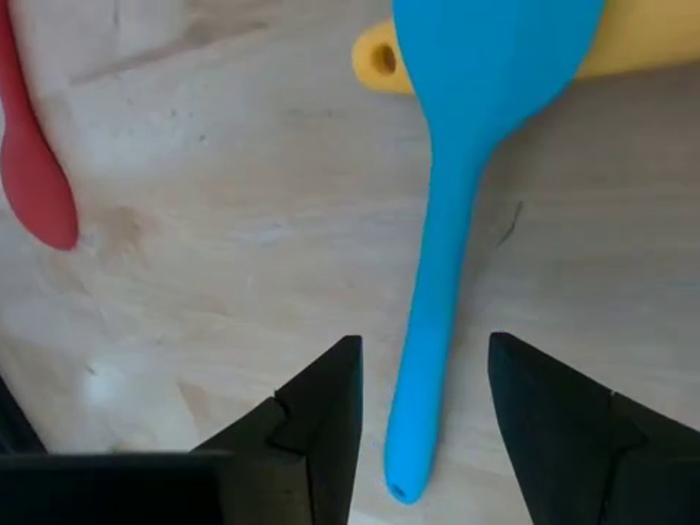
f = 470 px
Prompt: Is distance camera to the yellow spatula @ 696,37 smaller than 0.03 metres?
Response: No

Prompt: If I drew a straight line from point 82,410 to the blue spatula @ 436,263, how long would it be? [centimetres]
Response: About 33.7 centimetres

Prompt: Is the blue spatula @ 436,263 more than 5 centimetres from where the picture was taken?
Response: Yes

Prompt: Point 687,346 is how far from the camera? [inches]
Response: About 3.7 inches

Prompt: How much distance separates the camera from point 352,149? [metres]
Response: About 0.121 metres

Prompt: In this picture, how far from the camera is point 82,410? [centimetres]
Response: About 34.5 centimetres

